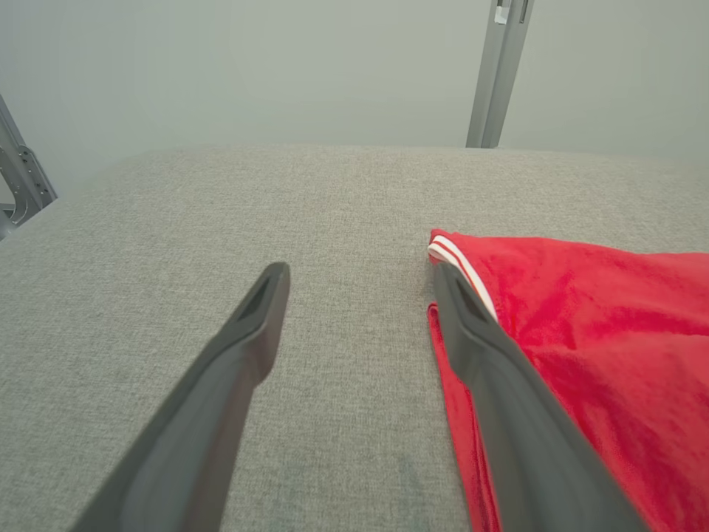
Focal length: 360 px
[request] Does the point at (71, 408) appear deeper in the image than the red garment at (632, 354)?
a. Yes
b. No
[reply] a.
